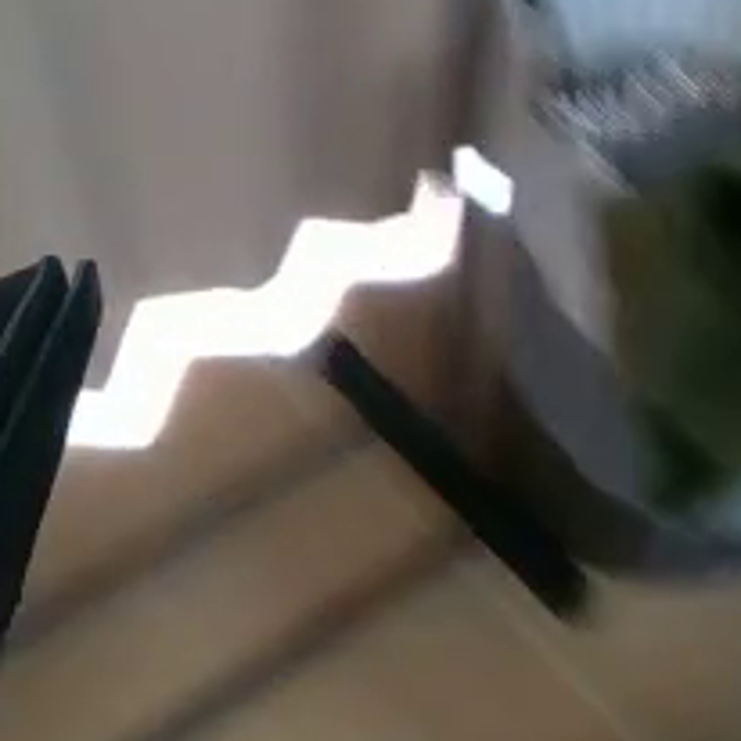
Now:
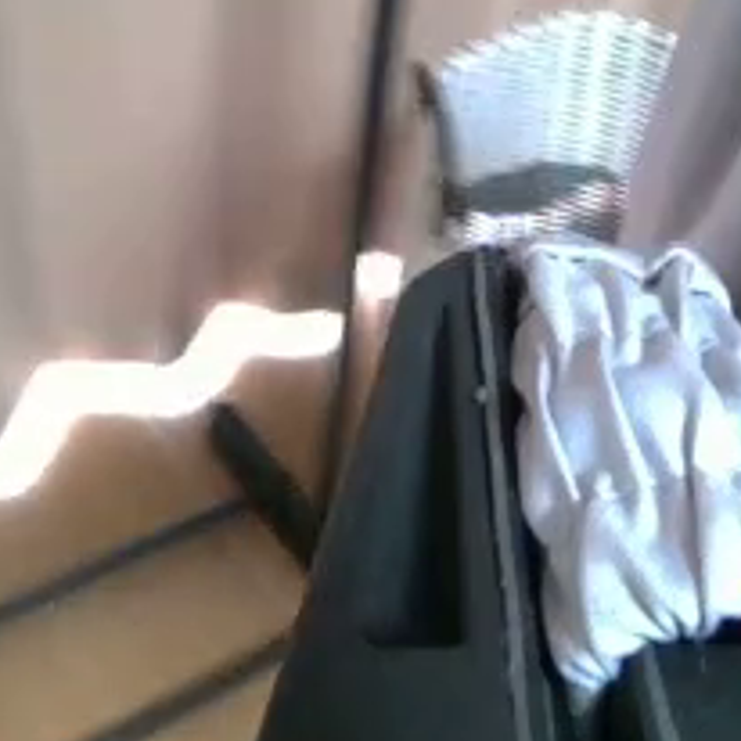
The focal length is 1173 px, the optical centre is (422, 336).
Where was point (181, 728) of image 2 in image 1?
[321, 664]
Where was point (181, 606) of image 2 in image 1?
[314, 537]
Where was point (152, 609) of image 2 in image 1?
[287, 543]
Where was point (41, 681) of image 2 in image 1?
[187, 622]
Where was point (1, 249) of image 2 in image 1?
[102, 197]
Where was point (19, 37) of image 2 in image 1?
out of view
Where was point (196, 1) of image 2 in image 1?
out of view
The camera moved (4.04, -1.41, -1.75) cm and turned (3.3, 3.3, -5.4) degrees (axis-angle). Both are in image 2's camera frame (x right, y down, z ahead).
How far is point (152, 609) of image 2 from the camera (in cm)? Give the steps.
Match in image 1: (287, 543)
Lens distortion: small
Without the rotation = (287, 543) rotated by (-3.3, -3.3, 5.4) degrees = (194, 598)
Parallax in x = 194 - 152 = 42 px
Pixels from centre = 194 - 422 = -228 px
Depth = (focal length * move right - pixels from centre * move ahead) / parallax = (1173 * 4.04 - (-228) * (-1.75)) / 42 = (4738.92 - 399) / 42 = 4339.92 / 42 = 103.3 cm
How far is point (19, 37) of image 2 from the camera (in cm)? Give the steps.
Match in image 1: out of view, so can't triangulate
Depth by eye ≈ 87.0 cm
